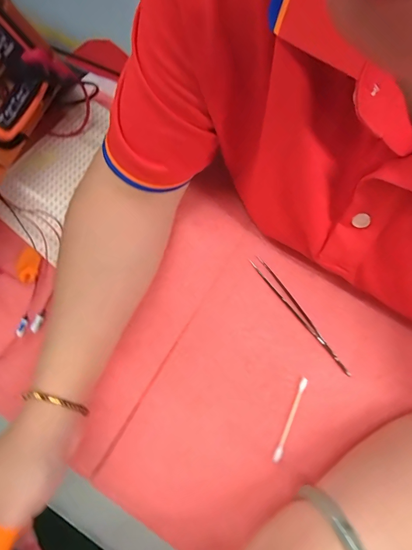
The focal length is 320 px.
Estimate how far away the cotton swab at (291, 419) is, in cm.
27.7
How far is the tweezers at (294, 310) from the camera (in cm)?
30.2
